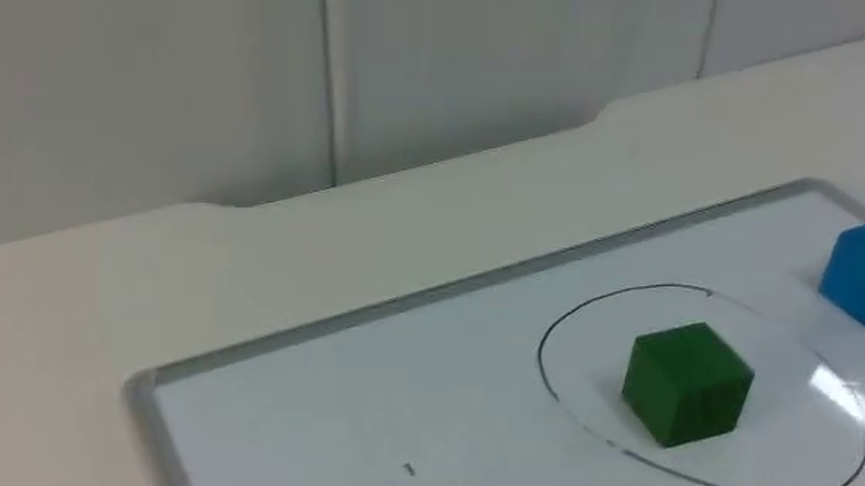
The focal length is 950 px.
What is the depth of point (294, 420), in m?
0.588
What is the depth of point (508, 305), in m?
0.676
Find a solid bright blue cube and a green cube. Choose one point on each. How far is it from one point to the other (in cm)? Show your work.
Solid bright blue cube: pixel (850, 284), depth ≈ 65.9 cm
Green cube: pixel (687, 384), depth ≈ 53.9 cm
Gap in the image plane ≈ 16.1 cm
Depth gap = 65.9 − 53.9 = 12.0 cm
Straight-line distance = √(gap in the image plane² + depth gap²) = √(16.1² + 12.0²) = 20.1 cm
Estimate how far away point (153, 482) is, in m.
0.551
